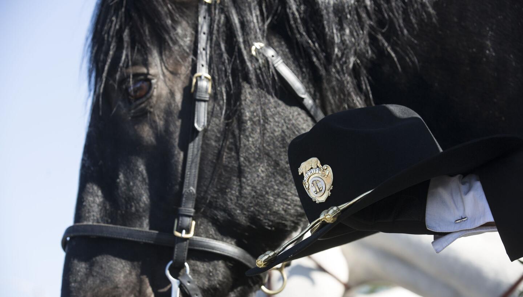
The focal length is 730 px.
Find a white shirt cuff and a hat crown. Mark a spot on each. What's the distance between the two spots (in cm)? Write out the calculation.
White shirt cuff: pixel (456, 208), depth ≈ 82.8 cm
Hat crown: pixel (361, 150), depth ≈ 86.2 cm
Gap in the image plane ≈ 12.3 cm
Depth gap = 86.2 − 82.8 = 3.4 cm
Straight-line distance = √(gap in the image plane² + depth gap²) = √(12.3² + 3.4²) = 12.8 cm
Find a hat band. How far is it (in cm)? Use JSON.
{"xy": [311, 227], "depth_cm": 88.2}
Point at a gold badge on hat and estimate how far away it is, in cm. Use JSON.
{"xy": [316, 179], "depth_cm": 90.4}
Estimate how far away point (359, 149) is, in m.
0.86
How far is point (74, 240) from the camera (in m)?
1.26
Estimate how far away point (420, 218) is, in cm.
84.8
